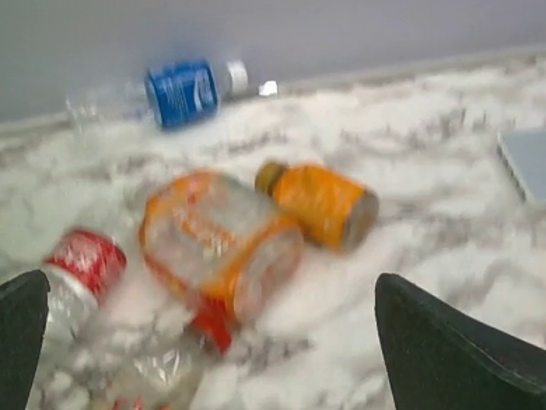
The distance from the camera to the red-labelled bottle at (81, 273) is 18.1 inches.
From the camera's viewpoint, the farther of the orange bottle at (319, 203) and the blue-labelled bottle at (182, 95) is the blue-labelled bottle.
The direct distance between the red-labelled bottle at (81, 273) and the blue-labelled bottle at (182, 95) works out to 9.7 inches.
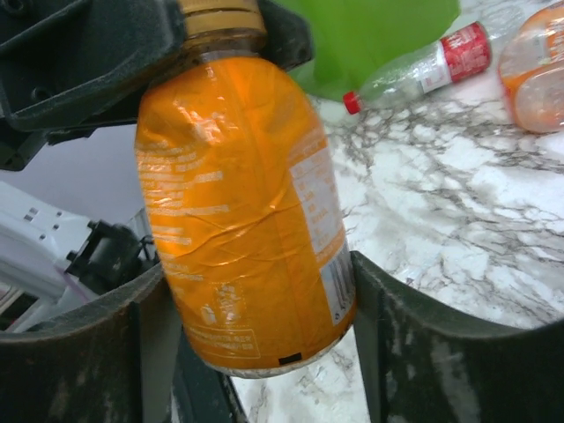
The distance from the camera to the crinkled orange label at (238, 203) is 3.7 inches.
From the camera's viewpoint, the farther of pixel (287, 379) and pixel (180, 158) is pixel (287, 379).
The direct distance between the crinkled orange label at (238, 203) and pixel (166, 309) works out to 1.9 inches.
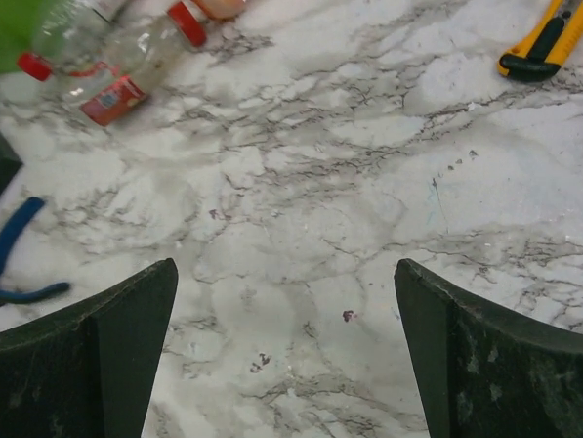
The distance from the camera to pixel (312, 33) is 13.8 inches.
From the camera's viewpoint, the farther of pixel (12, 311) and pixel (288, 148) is pixel (12, 311).
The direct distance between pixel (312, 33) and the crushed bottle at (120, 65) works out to 7.4 inches.
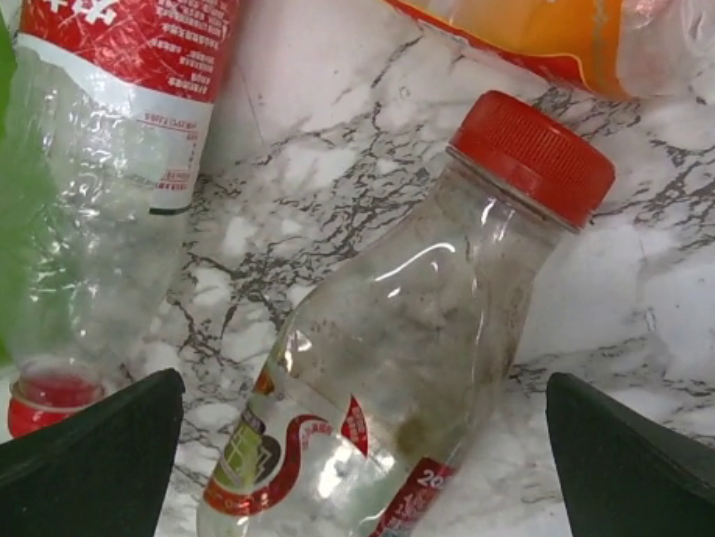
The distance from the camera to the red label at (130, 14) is 6.8 inches.
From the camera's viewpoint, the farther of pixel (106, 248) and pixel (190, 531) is pixel (190, 531).
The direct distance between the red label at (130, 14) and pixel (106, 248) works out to 2.8 inches.
